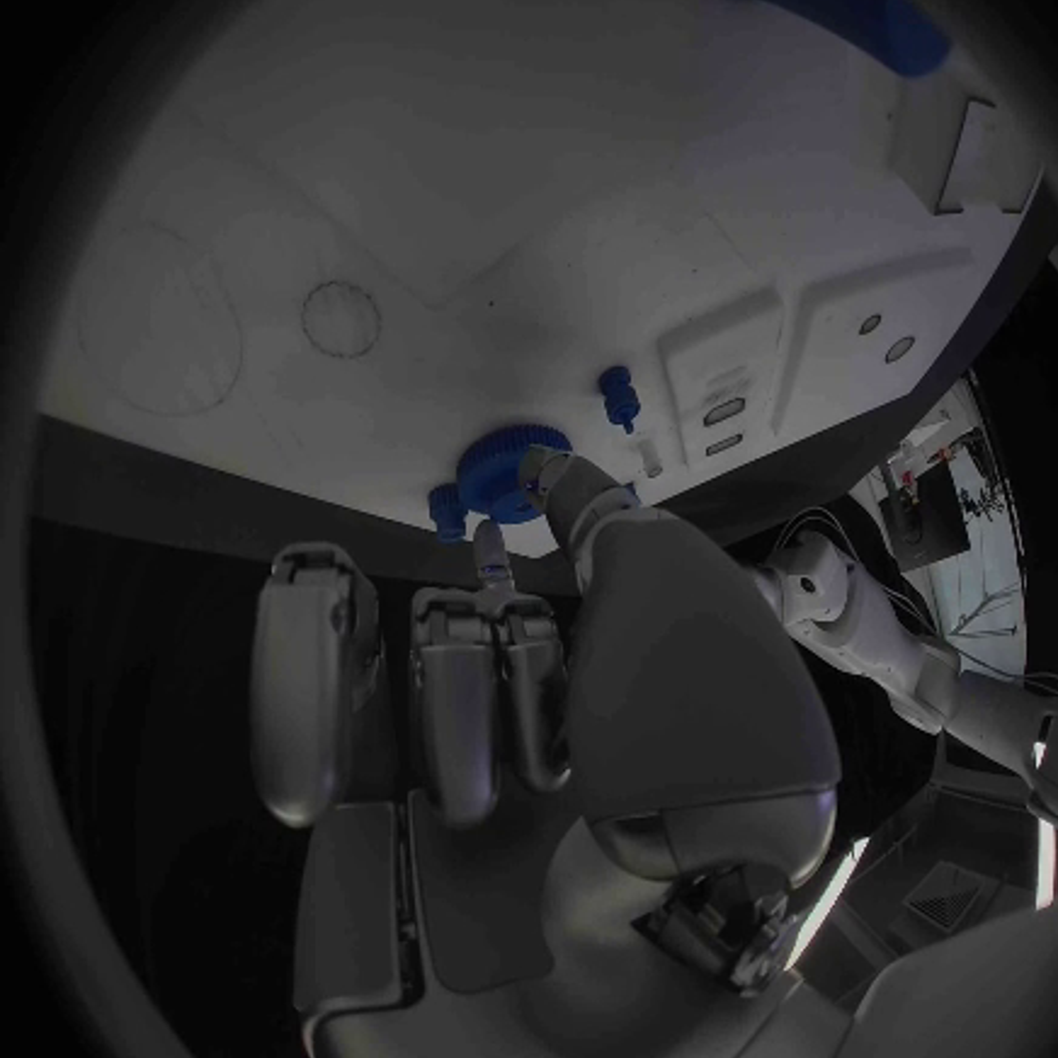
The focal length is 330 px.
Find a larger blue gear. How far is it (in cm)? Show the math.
Pixel: (486, 471)
Edges: (485, 516), (530, 424)
Apparent size = √((530 − 485)² + (516 − 424)²) = 102 px
Real size ≈ 4.7 cm
Depth = focal length × real size / apparent size = 330 × 4.7 / 102 = 15.2 cm
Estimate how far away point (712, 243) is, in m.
0.08
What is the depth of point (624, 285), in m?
0.09
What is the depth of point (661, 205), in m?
0.07
